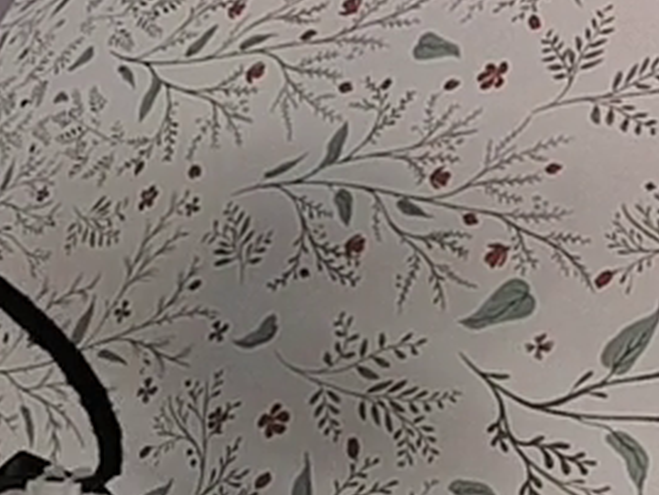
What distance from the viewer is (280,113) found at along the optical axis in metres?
0.49

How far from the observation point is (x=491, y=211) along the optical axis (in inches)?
14.83

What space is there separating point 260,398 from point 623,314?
17.8 cm

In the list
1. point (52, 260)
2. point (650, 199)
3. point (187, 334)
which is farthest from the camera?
point (52, 260)

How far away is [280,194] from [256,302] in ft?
0.21

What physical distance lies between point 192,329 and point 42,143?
11.00 inches

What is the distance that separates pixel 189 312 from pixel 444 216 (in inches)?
6.14

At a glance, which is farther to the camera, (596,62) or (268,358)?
(268,358)

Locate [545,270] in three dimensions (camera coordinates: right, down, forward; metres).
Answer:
(0.091, 0.010, 0.347)

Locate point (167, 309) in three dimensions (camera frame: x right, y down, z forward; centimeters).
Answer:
(-9.2, 3.6, 46.8)

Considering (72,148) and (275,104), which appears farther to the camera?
(72,148)

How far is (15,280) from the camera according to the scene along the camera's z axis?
1.891 feet

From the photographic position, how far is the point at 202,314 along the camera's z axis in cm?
45.0

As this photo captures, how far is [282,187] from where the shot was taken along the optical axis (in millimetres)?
460

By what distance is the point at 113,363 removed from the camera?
1.556 ft

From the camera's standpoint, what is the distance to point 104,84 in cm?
62.7

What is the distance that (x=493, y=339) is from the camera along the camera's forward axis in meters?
0.35

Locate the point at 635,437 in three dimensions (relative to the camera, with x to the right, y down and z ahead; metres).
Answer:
(0.115, 0.071, 0.294)

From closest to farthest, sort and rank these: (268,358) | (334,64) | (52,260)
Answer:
1. (268,358)
2. (334,64)
3. (52,260)

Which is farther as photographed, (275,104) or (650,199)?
(275,104)

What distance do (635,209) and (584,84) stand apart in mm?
73

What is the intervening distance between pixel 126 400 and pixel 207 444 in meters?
0.07

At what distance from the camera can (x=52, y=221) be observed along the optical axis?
22.83 inches
